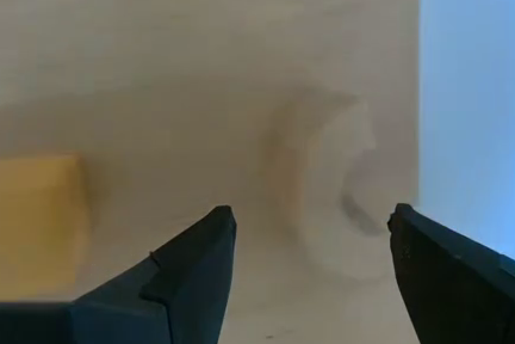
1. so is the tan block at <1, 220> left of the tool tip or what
Yes.
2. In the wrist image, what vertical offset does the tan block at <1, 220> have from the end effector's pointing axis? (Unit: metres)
Up: 0.004 m.
